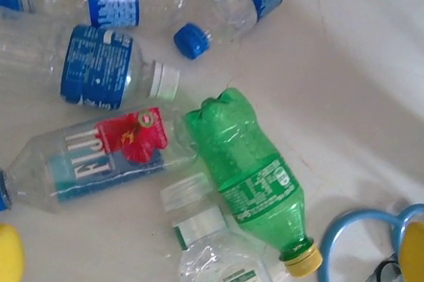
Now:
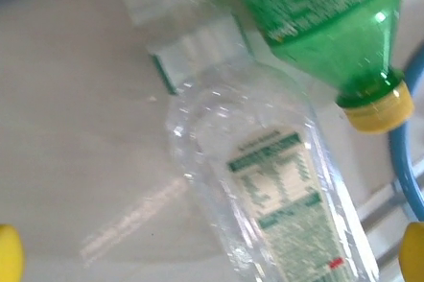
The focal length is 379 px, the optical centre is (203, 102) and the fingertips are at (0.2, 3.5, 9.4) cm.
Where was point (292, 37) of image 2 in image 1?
[248, 218]
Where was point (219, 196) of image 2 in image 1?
out of view
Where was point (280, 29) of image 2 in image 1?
[242, 213]
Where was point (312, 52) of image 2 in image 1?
[259, 226]
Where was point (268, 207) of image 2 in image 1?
out of view
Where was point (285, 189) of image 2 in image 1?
out of view
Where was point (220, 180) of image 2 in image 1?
out of view
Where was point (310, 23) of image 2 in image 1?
[257, 210]
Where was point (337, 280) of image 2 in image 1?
out of view
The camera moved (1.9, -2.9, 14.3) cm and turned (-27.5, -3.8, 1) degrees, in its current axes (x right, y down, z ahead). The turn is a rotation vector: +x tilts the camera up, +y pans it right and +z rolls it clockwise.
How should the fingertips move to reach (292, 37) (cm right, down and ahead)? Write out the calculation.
In image 1: (248, 218)
Lens distortion: small, but the shift is too small to rely on once the turn is undone
Depth by eye ≈ 15.3 cm
Right of the camera = (x - centre x) * depth / focal length = (292 - 203) * 15.3 / 379 = 3.6 cm
Down from the camera = (y - centre y) * depth / focal length = (37 - 102) * 15.3 / 379 = -2.6 cm
From the fingertips = (right, down, depth) - fingertips = (3.6, -2.6, 15.3) - (0.2, 3.5, 9.4) = (3.4, -6.1, 5.9) cm
Between the fingers? no
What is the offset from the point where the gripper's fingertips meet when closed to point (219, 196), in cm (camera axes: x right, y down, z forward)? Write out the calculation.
In image 1: out of view, so can't triangulate
Depth by eye ≈ 14.4 cm
Right of the camera = (x - centre x) * depth / focal length = (219 - 203) * 14.4 / 379 = 0.6 cm
Down from the camera = (y - centre y) * depth / focal length = (196 - 102) * 14.4 / 379 = 3.6 cm
From the fingertips = (right, down, depth) - fingertips = (0.6, 3.6, 14.4) - (0.2, 3.5, 9.4) = (0.4, 0.1, 5.0) cm
Between the fingers? no
